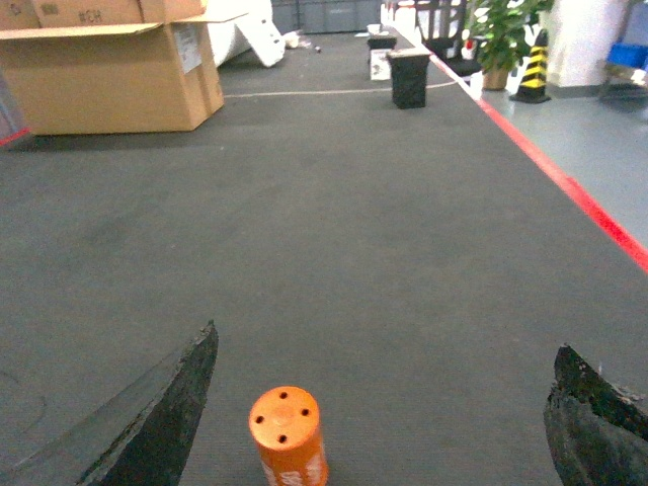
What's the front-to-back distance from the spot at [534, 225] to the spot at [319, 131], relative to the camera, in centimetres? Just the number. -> 40.3
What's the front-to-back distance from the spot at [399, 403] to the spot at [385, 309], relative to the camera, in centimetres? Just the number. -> 10.0
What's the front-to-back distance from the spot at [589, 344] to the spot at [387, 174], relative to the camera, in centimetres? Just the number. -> 36.9
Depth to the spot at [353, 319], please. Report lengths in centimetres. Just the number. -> 44.3
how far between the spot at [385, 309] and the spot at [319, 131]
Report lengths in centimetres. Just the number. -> 65.6
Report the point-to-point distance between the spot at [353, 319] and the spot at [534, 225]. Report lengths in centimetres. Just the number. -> 32.9
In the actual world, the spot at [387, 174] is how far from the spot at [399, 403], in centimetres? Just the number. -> 50.2
